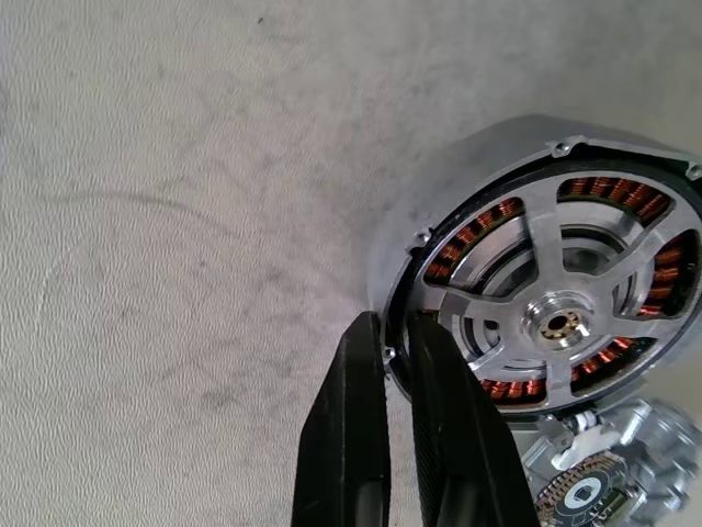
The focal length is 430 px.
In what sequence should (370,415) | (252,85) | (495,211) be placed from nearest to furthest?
(370,415) < (495,211) < (252,85)

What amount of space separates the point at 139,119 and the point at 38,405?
3.28 inches

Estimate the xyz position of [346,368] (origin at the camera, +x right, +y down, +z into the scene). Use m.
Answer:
(0.000, 0.018, 0.076)

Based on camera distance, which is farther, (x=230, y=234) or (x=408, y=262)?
(x=230, y=234)

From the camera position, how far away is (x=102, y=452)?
0.418 ft

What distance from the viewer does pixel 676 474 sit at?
0.15 m

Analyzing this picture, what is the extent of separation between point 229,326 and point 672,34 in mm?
163

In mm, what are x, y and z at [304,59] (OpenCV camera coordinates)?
(-10, -53, 112)

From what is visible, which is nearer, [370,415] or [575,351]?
[370,415]

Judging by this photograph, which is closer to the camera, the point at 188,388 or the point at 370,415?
the point at 370,415

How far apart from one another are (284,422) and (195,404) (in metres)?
0.03

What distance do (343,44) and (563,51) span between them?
6.6 centimetres

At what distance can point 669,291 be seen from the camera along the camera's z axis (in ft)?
0.33

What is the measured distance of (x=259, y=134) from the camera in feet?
0.37

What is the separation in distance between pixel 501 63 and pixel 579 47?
27mm

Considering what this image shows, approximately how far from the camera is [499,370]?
0.10 meters

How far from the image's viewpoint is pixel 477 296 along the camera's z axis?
95mm

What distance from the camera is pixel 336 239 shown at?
123 millimetres

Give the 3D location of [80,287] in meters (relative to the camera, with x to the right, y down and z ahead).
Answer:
(-0.068, 0.006, 0.112)

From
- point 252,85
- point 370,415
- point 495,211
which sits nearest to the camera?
point 370,415

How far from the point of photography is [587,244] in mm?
95

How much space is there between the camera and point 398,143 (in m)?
0.12
